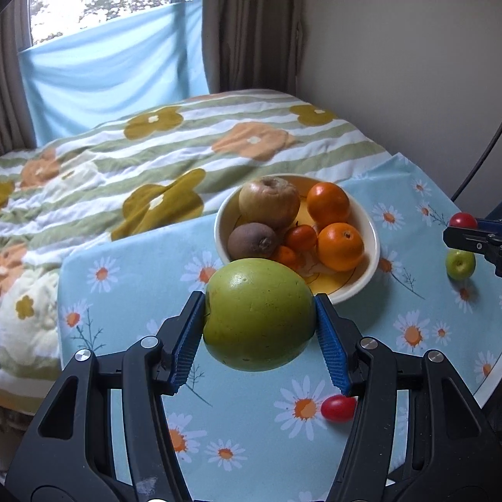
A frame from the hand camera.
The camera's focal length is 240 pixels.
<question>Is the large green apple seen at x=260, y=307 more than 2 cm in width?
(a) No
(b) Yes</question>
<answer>(b)</answer>
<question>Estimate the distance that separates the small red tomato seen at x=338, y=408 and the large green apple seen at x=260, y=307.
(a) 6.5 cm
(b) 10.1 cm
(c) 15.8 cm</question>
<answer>(c)</answer>
